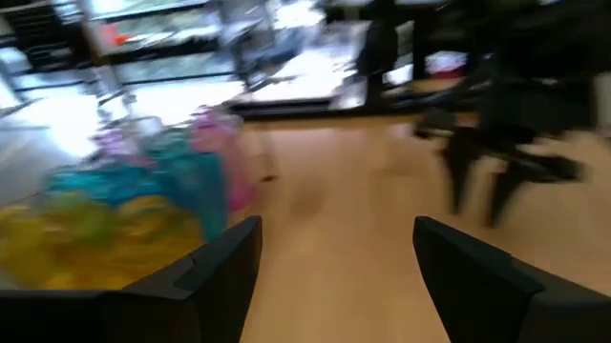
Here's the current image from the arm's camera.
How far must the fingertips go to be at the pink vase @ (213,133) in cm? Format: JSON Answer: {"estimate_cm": 27.1}
